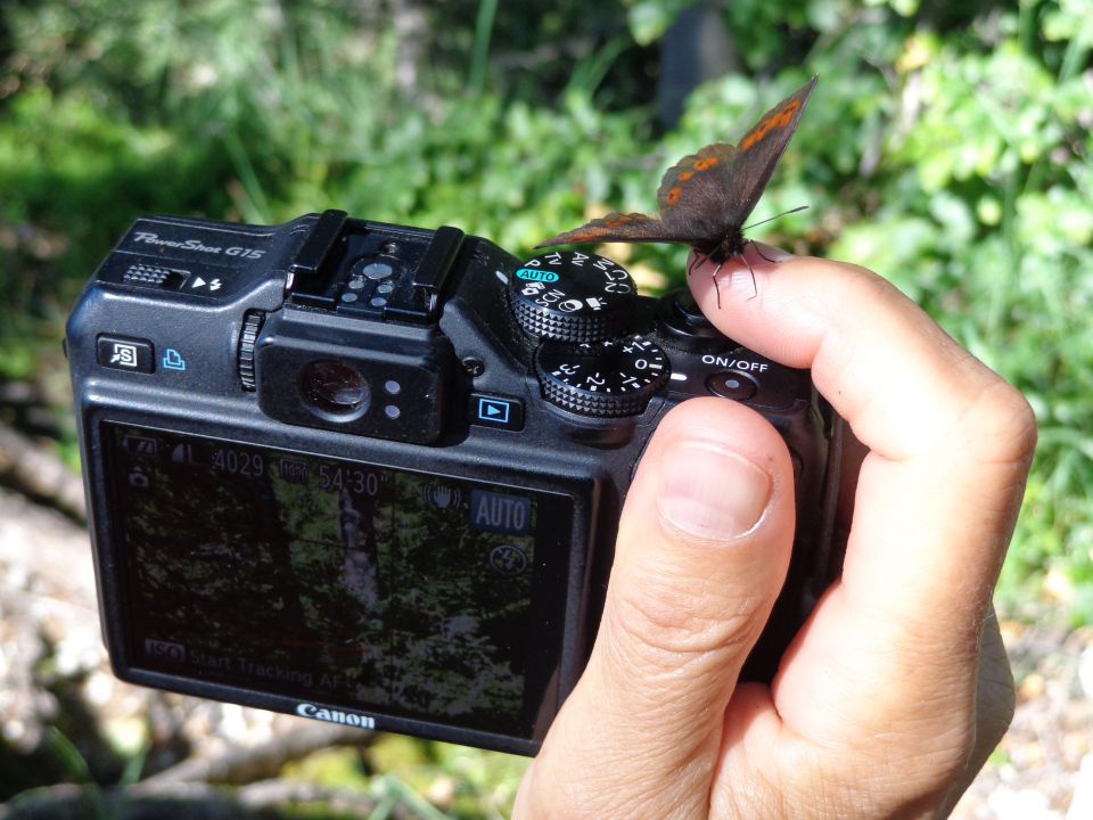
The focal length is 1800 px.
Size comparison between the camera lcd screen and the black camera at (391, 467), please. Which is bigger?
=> The black camera.
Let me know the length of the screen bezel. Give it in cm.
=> Roughly 6.8 cm.
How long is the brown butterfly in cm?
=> Roughly 4.0 cm.
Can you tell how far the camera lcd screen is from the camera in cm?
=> Roughly 24.8 cm.
